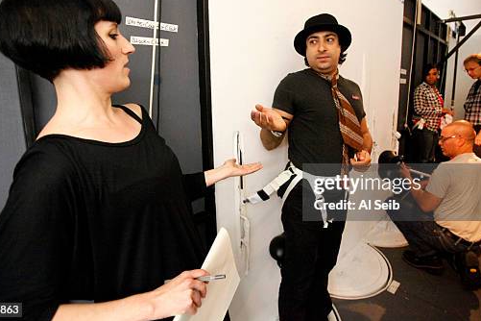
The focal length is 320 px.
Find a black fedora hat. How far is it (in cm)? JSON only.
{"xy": [322, 27], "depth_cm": 152.0}
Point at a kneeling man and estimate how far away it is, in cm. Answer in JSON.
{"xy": [448, 207], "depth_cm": 200.4}
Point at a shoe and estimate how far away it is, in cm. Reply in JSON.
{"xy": [424, 262], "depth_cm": 226.2}
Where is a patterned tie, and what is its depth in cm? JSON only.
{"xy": [345, 121], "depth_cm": 157.3}
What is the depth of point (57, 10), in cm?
78.1
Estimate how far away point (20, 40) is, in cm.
76.4
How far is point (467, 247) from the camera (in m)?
2.013
